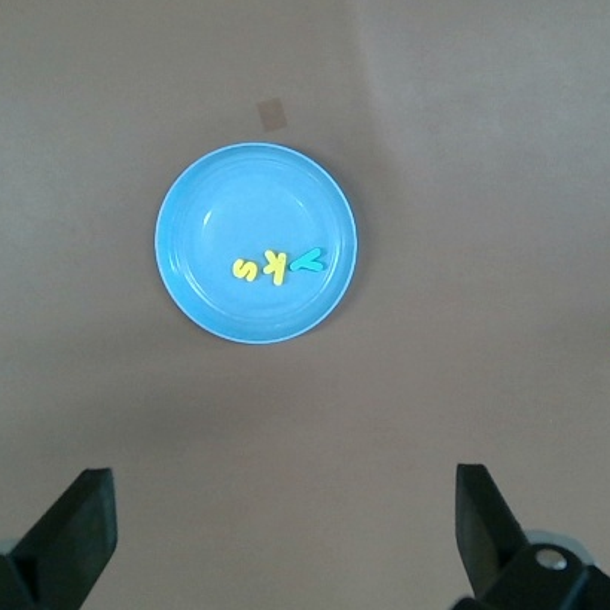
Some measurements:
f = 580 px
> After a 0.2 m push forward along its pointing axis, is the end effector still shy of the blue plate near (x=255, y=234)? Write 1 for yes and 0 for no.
1
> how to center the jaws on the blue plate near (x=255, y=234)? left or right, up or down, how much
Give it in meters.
Left by 0.061 m; up by 0.050 m.
